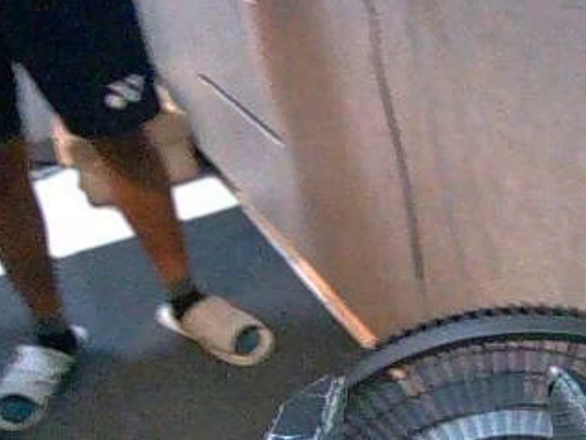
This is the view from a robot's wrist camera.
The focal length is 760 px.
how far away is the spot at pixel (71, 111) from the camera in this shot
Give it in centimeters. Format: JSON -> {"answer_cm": 114.7}
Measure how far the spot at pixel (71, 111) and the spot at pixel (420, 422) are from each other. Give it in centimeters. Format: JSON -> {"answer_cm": 83.4}
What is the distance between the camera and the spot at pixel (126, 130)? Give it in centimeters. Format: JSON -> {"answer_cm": 116.8}
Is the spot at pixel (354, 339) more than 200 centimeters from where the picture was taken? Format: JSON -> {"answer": false}
